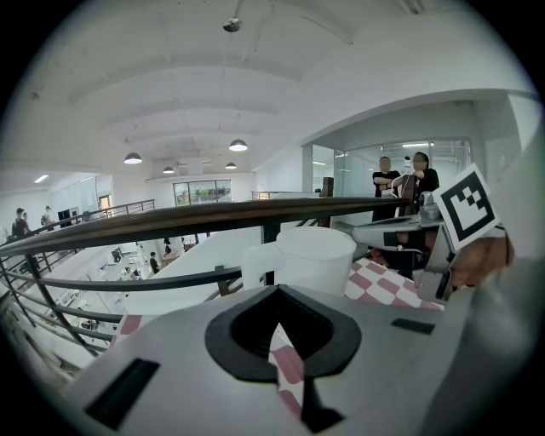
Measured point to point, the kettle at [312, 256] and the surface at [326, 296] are 7.7 cm apart.
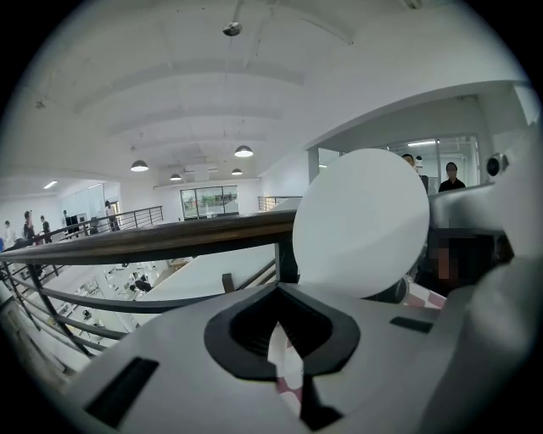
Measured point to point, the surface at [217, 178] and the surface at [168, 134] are 285.9 cm apart.
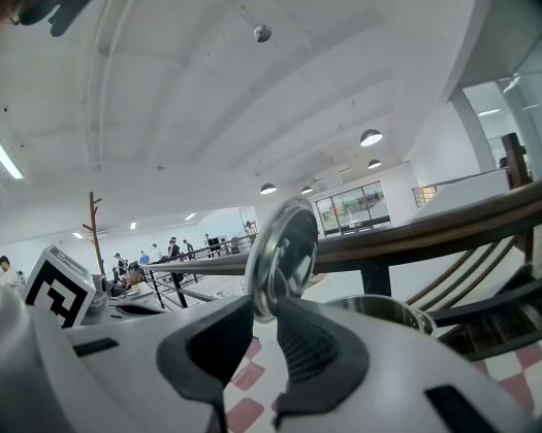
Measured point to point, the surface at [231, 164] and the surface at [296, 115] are 240.7 cm apart.
